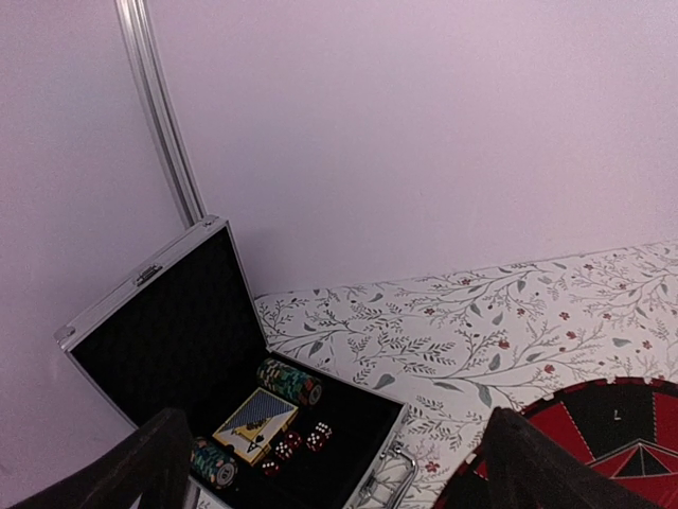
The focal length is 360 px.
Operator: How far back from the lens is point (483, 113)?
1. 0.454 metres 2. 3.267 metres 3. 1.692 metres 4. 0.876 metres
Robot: 1
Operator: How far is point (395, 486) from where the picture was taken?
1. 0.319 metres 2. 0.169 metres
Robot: 1
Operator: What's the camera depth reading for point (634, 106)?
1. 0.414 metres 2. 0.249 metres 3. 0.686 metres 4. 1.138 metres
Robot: 1
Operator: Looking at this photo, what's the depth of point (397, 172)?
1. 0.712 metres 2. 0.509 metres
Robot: 2
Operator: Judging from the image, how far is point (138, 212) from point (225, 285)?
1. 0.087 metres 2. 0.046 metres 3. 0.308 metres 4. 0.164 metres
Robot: 4
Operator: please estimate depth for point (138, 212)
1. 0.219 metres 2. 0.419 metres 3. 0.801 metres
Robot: 2
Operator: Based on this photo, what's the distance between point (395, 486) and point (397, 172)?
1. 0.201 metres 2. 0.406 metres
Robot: 2
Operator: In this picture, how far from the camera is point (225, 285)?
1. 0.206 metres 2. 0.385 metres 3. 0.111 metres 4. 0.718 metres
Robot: 2
